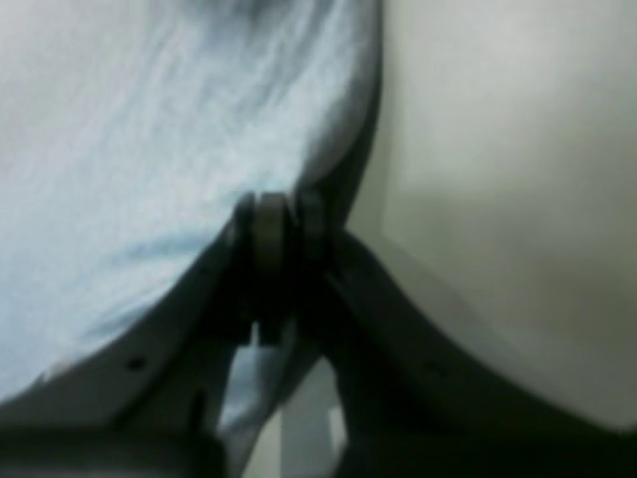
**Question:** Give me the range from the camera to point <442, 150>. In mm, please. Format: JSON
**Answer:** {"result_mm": 111}

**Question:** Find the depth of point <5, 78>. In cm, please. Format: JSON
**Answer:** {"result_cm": 29.3}

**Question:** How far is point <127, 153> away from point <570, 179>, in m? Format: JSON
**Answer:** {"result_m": 0.195}

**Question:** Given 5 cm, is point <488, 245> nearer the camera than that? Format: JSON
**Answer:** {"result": false}

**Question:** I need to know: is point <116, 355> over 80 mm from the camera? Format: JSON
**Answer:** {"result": false}

